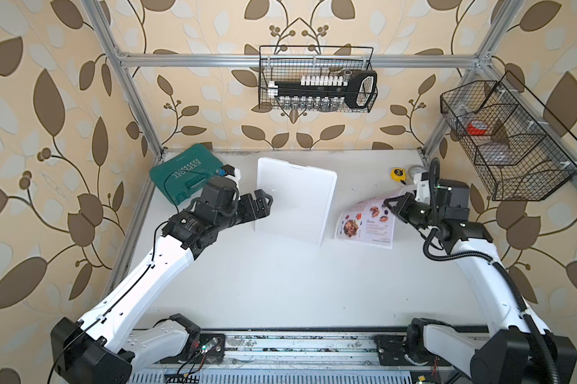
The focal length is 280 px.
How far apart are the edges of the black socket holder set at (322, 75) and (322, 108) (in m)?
0.104
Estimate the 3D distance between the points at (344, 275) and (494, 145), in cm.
57.6
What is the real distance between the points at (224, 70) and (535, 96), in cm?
88.8
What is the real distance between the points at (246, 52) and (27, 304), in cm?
88.5
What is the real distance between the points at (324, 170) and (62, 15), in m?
0.789
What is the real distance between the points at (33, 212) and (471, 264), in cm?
91.8
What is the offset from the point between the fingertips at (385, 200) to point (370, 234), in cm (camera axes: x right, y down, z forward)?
-4.0, 10.0, 0.6
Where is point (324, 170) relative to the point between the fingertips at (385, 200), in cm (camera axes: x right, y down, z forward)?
-18.4, -8.6, -4.6
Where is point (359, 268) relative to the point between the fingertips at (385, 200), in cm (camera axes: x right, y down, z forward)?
-6.1, 21.4, 4.7
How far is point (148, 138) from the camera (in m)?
1.190
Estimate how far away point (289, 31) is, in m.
0.879
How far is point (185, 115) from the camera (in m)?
1.128
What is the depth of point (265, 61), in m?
0.922
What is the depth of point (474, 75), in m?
0.947
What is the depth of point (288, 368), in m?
0.731
